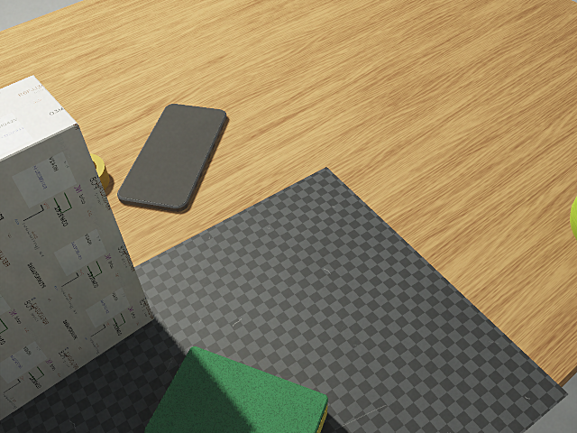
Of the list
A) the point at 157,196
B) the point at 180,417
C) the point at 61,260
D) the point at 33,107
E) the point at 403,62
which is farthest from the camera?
the point at 403,62

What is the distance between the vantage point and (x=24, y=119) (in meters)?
0.327

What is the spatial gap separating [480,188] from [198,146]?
0.290 metres

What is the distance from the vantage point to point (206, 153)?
0.602 meters

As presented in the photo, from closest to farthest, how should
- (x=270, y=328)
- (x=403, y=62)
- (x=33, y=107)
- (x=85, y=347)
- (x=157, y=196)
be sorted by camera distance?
(x=33, y=107), (x=85, y=347), (x=270, y=328), (x=157, y=196), (x=403, y=62)

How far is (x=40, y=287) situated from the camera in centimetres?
37.8

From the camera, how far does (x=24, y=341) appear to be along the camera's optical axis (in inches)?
15.69

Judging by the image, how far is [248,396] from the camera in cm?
41.0

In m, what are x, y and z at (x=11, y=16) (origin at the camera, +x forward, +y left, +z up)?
(2.227, 1.064, 0.767)

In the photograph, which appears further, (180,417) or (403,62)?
(403,62)

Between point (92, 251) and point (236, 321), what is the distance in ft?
0.468

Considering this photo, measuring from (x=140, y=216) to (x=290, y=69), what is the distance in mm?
274

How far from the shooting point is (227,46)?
74.4 cm

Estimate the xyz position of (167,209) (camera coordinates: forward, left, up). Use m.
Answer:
(0.561, 0.117, 0.007)

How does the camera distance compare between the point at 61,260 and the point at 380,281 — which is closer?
the point at 61,260

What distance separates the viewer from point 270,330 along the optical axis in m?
0.475

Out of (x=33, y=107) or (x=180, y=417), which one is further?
(x=180, y=417)

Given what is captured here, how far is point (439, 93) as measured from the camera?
2.200ft

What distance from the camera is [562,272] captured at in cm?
50.5

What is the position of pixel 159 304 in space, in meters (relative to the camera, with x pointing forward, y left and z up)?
(0.494, 0.110, -0.075)

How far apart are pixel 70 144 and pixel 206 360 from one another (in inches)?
7.41

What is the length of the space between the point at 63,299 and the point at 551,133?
51.0 cm

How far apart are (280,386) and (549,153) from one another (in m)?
0.382
